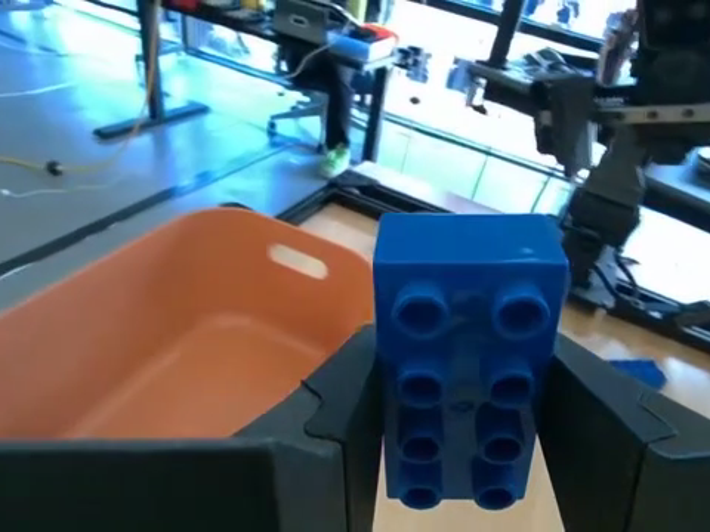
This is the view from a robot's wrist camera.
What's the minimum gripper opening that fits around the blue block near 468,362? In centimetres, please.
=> 3.1 cm
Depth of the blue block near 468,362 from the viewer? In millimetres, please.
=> 88 mm
